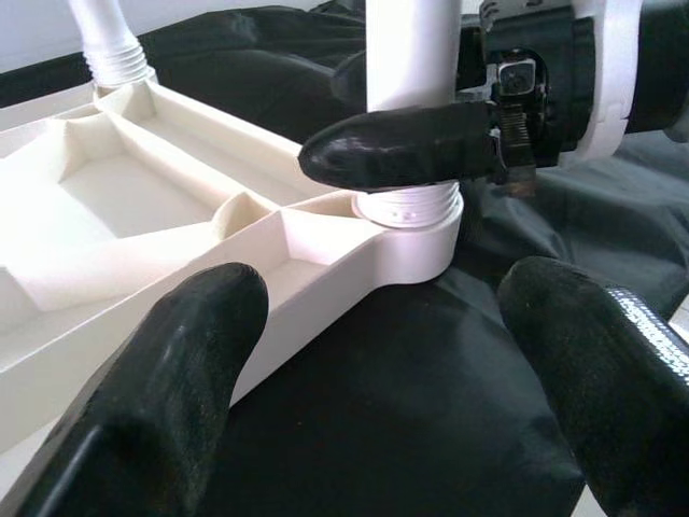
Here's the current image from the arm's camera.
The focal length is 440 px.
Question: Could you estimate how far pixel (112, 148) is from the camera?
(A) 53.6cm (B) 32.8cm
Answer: B

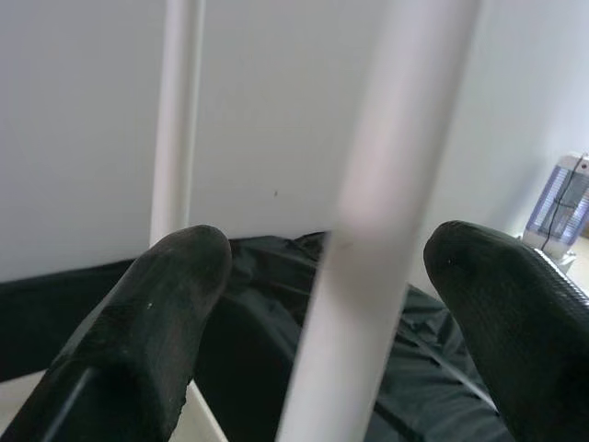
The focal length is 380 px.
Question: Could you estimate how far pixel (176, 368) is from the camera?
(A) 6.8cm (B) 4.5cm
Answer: A

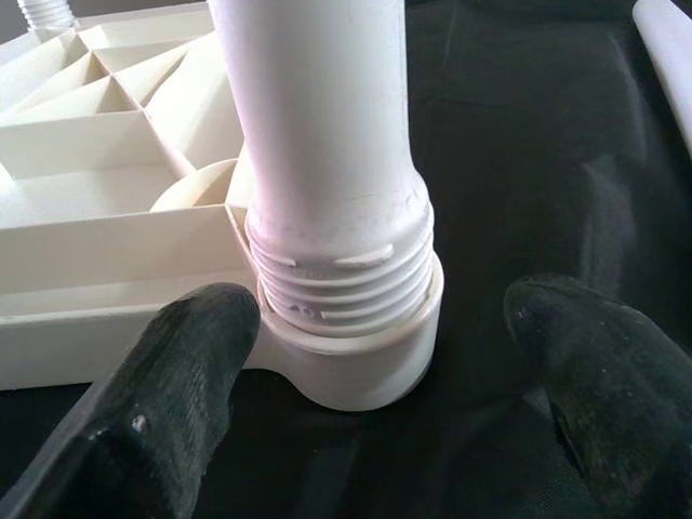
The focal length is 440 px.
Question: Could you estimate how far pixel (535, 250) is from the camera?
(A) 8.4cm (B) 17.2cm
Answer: B

